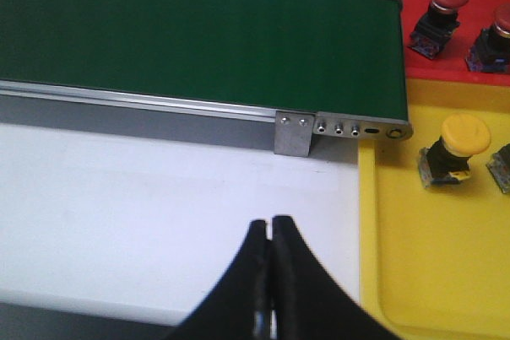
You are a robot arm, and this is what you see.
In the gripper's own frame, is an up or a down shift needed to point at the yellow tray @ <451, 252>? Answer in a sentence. In the gripper frame, the vertical direction toward the yellow tray @ <451, 252> is down.
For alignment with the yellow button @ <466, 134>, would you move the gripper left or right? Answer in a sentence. Horizontally, the yellow button @ <466, 134> is offset from the gripper to the right.
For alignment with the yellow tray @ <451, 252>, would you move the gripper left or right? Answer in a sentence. Horizontally, the yellow tray @ <451, 252> is offset from the gripper to the right.
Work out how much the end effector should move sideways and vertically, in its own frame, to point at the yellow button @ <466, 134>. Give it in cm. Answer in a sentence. To center the yellow button @ <466, 134> on the tool axis, the gripper moves 14.9 cm right and 4.1 cm down.
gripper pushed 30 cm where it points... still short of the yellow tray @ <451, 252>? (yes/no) No.
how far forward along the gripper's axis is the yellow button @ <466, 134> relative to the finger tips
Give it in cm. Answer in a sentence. The along-axis distance from the fingertips to the yellow button @ <466, 134> works out to 20.8 cm.
